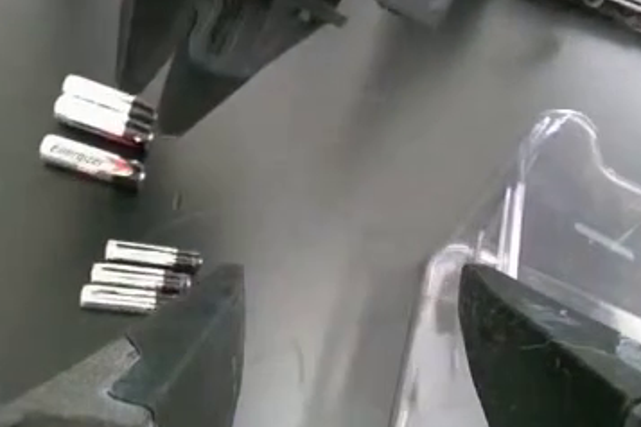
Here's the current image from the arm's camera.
What lateral offset do the fingertips have to make up to be aligned with the copper-tipped battery located at [90, 90] in centimeters?
=> 12.0 cm to the left to line up with the copper-tipped battery located at [90, 90].
How far forward along the tool axis does the copper-tipped battery located at [90, 90] sit relative to the gripper's fingertips in centimeters?
=> Roughly 21.1 cm.
